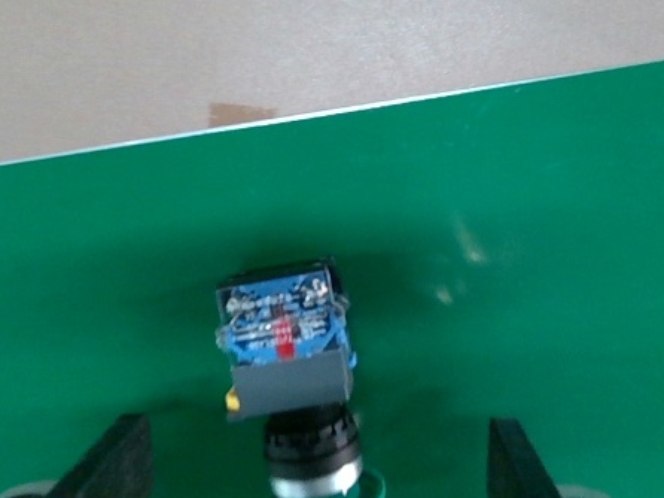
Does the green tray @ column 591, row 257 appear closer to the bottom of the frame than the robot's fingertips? no
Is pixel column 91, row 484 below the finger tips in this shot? yes
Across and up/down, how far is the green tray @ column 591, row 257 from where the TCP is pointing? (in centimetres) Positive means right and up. [8.4, 4.6]
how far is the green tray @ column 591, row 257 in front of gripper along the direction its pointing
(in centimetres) 2.5
